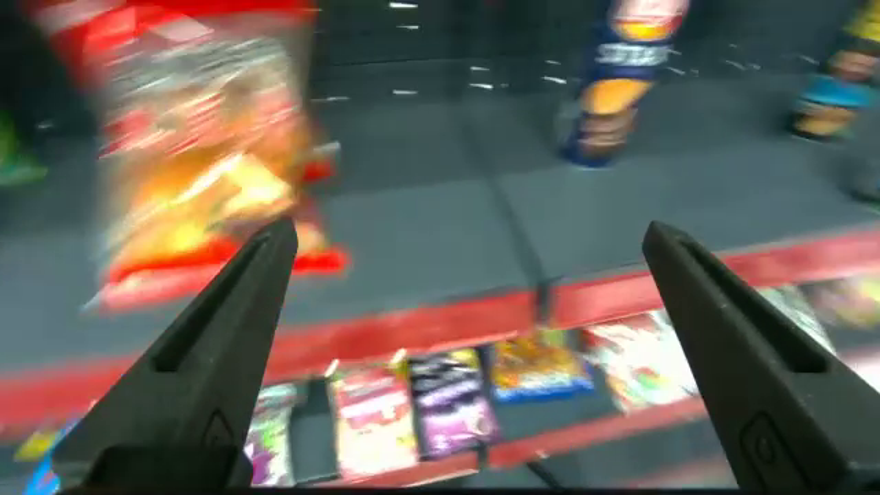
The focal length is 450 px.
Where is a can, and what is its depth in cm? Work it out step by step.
Position in the image: (627, 52)
Edge pixels: (585, 65), (649, 89)
Apparent span = √((649 - 585)² + (89 - 65)²) = 68 px
True span ≈ 6.1 cm
Distance = focal length × true span / apparent span = 450 × 6.1 / 68 = 40.4 cm
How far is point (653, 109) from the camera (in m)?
0.553
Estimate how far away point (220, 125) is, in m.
0.337
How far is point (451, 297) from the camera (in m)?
0.357
